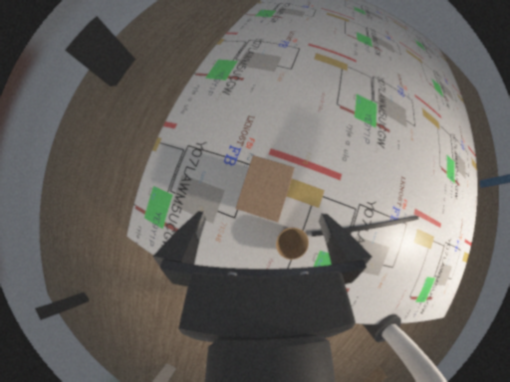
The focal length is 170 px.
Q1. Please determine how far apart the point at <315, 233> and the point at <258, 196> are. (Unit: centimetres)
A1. 14.8

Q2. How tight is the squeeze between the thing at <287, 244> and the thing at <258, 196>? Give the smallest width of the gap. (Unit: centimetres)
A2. 2.1

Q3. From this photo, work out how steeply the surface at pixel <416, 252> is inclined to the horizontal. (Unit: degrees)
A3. 0

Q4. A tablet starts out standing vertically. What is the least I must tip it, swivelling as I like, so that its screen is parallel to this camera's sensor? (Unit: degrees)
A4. 82

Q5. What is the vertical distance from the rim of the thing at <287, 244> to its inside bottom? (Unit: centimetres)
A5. 4.1

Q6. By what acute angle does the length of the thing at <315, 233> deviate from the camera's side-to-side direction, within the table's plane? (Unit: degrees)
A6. 2

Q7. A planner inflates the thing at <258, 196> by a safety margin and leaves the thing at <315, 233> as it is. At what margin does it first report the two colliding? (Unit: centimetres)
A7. 7.2

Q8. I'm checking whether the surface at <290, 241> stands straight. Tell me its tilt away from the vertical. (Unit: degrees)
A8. 90

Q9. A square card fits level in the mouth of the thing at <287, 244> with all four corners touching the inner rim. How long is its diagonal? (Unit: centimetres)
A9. 5.1

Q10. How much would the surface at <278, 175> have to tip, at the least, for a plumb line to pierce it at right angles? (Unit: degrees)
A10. 0

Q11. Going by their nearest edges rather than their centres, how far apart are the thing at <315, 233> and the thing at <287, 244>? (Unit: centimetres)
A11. 1.9

